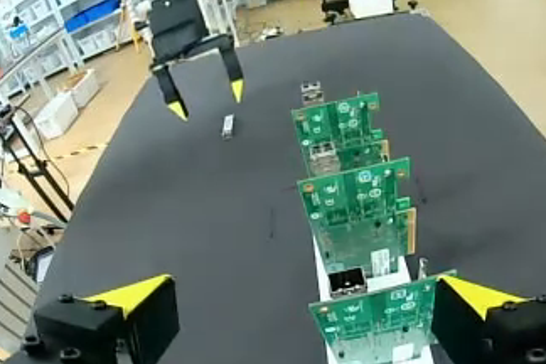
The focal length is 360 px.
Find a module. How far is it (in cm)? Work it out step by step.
Pixel: (337, 139)
Endpoints: (300, 143), (372, 128)
Span in the image = √((372 - 300)² + (143 - 128)²) = 74 px
Physical span ≈ 5.7 cm
Distance = focal length · physical span / span in the image = 360 · 5.7 / 74 = 27.7 cm
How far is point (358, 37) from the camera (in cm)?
69.9
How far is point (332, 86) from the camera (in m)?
0.569
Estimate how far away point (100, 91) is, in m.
3.063
